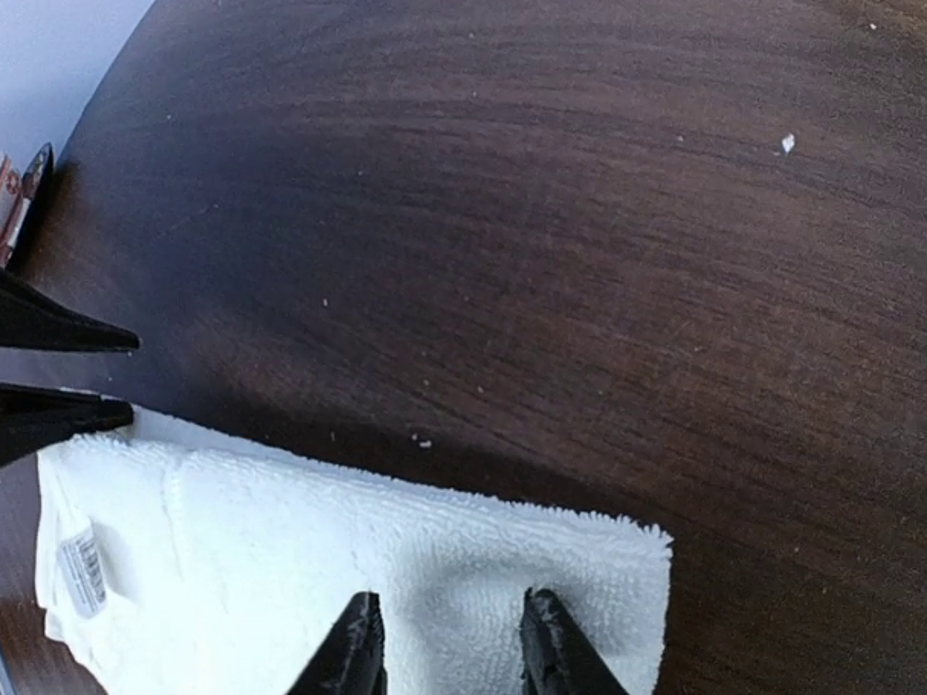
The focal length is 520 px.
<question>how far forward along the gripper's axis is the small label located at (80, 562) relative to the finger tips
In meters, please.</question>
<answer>0.035 meters</answer>
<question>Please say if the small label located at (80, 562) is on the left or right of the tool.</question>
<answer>left</answer>
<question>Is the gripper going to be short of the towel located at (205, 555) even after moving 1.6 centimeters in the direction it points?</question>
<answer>yes</answer>
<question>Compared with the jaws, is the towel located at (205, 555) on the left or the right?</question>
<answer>left</answer>
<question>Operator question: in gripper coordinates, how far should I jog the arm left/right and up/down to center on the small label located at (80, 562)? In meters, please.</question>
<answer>left by 0.135 meters, down by 0.046 meters</answer>
